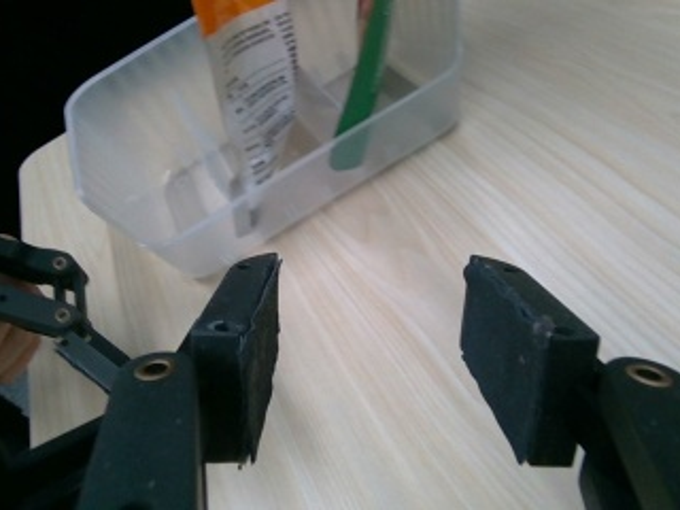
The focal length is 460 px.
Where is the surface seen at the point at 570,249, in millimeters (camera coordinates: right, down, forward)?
(118, -3, 240)

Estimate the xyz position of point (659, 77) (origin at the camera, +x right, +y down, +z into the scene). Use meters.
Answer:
(0.195, -0.109, 0.286)

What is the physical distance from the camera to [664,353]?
200 millimetres

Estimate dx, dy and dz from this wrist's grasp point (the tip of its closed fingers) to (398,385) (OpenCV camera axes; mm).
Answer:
(23, 57, 114)

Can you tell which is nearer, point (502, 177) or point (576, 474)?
point (576, 474)

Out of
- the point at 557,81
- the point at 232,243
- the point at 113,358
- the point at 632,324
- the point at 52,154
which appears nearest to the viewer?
the point at 113,358

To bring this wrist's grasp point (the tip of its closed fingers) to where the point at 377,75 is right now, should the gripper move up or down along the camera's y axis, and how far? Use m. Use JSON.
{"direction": "up", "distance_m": 0.103}

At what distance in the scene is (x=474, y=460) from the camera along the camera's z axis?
198 millimetres

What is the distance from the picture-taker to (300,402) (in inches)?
9.33

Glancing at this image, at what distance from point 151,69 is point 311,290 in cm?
20.0

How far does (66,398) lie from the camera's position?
28.3 cm

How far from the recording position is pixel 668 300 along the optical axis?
21.2 cm

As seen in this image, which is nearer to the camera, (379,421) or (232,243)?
(379,421)

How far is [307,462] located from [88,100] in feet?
0.901

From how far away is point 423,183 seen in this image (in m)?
0.294

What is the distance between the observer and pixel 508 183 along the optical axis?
0.904 feet

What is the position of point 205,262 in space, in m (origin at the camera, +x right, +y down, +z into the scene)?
(-0.084, 0.005, 0.286)

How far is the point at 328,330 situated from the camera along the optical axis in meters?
0.256

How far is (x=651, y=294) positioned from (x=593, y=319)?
2.8 cm

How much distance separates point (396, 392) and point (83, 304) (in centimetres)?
14.7

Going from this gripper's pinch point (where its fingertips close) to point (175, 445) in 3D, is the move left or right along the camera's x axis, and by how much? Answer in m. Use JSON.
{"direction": "left", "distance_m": 0.024}

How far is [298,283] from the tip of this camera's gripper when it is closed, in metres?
0.171

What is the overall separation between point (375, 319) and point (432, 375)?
0.043 meters

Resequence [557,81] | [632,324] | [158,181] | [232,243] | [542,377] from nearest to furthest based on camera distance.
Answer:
[542,377] < [632,324] < [232,243] < [557,81] < [158,181]

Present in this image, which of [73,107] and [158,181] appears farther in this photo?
[158,181]

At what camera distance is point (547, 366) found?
0.072 m

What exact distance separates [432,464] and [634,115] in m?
0.231
